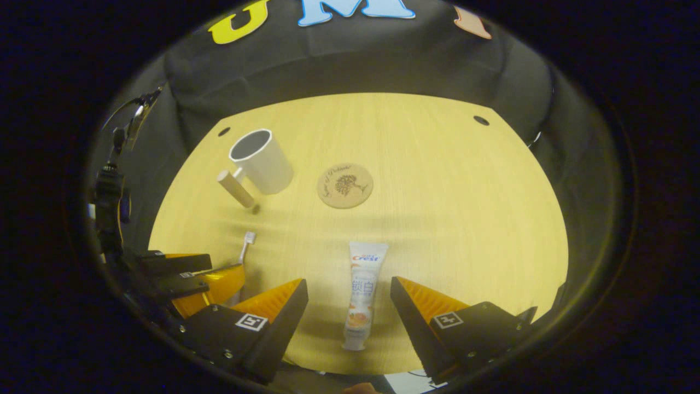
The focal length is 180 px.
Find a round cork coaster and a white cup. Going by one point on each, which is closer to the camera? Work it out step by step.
Round cork coaster: pixel (346, 184), depth: about 26.8 cm
White cup: pixel (256, 154), depth: about 19.4 cm
Depths: 19.4 < 26.8
Answer: white cup
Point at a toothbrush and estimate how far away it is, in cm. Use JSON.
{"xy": [249, 239], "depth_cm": 22.6}
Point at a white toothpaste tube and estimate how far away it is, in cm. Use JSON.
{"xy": [368, 253], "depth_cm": 18.4}
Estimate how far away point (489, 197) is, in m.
0.229
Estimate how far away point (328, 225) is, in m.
0.236
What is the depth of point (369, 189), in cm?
25.9
